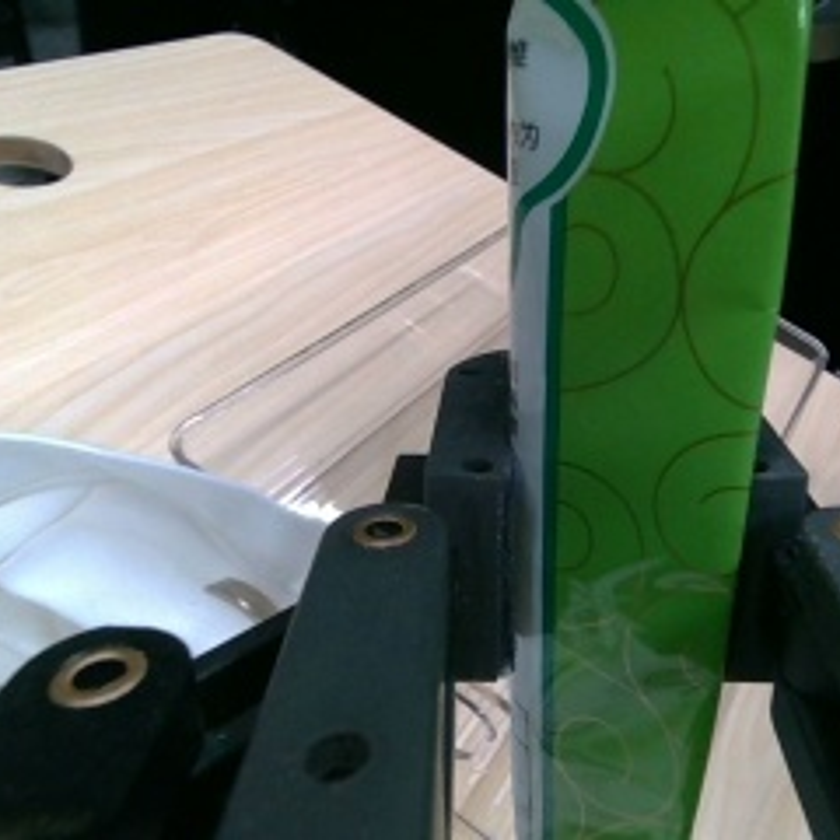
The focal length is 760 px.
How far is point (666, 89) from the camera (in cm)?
6.1
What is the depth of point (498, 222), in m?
0.508
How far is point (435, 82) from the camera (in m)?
0.883
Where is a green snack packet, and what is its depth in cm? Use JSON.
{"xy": [656, 82], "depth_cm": 6.1}
